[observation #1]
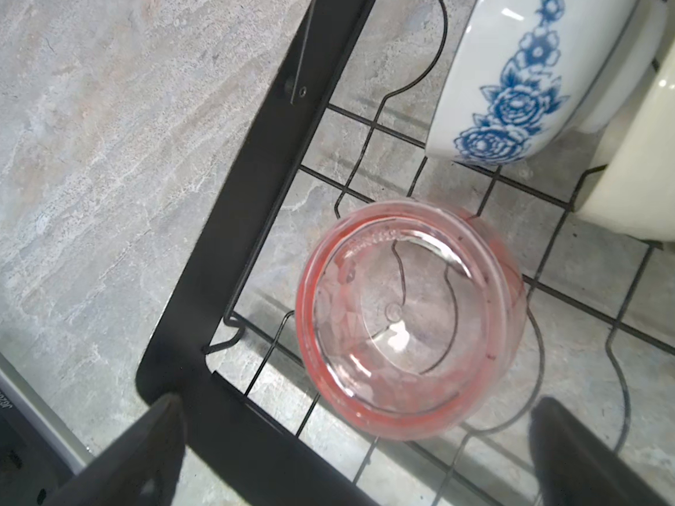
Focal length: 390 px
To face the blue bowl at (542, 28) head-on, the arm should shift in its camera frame up.
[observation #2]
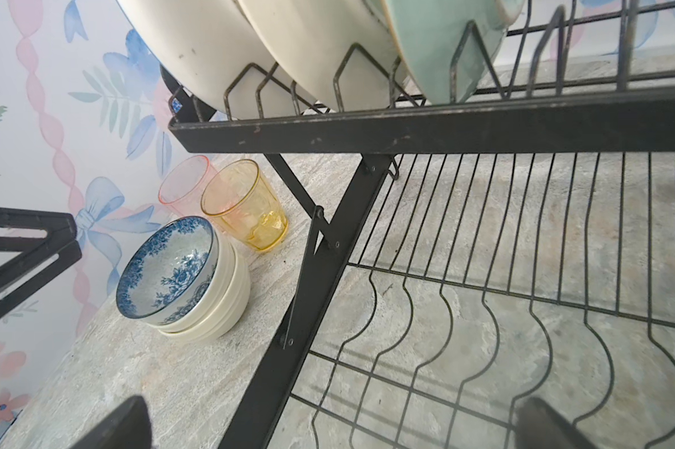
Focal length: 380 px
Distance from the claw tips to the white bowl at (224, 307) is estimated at three hundred nineteen millimetres.
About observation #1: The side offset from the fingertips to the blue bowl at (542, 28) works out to fifty-four millimetres to the right.
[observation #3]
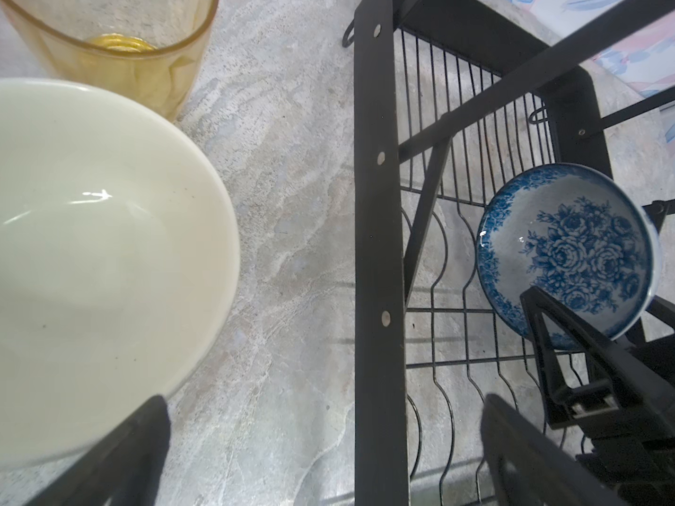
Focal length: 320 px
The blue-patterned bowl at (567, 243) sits two hundred thirty-two millimetres from the gripper's fingertips.
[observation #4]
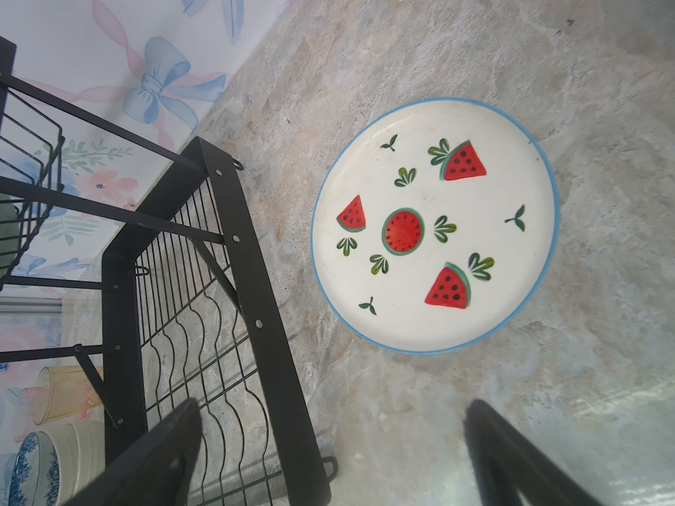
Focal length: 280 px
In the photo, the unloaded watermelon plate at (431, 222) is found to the right of the gripper.
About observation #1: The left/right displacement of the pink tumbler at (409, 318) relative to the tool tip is sixteen millimetres to the right.
